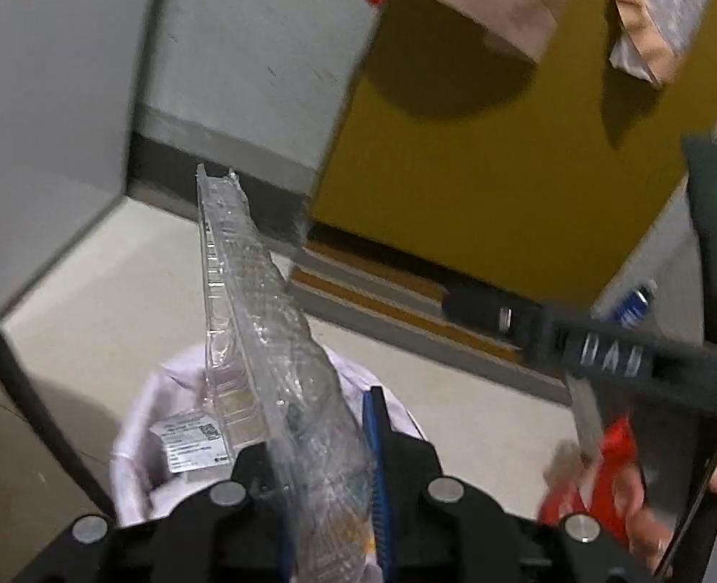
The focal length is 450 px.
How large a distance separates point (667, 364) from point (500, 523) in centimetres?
9.9

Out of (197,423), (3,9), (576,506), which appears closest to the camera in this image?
(197,423)

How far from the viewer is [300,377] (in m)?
0.09

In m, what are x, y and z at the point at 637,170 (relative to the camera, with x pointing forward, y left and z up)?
(0.793, -0.602, 0.260)

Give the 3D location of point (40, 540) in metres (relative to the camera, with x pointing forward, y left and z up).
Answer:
(0.384, 0.394, -0.313)

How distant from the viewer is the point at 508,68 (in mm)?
711

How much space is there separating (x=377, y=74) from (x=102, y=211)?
0.64 meters

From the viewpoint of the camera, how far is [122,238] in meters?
0.84

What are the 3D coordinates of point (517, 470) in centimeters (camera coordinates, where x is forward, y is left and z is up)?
(76.8, -30.9, -34.1)

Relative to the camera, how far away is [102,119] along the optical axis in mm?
699

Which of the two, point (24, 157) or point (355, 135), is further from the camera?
point (355, 135)

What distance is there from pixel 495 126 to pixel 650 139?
0.35 meters

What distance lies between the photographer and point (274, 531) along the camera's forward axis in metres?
0.07

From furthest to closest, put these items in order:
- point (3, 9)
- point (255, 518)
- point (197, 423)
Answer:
point (3, 9) > point (197, 423) > point (255, 518)

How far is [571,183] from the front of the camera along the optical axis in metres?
0.84

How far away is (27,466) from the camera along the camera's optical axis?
1.461ft

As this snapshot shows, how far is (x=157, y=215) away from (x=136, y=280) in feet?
0.74

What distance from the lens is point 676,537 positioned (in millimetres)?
130

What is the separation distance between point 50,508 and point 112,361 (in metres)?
0.27

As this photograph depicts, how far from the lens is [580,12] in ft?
2.03

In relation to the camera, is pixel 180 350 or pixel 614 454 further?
pixel 180 350

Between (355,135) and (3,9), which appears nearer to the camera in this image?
(3,9)

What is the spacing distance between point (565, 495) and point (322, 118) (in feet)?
2.81
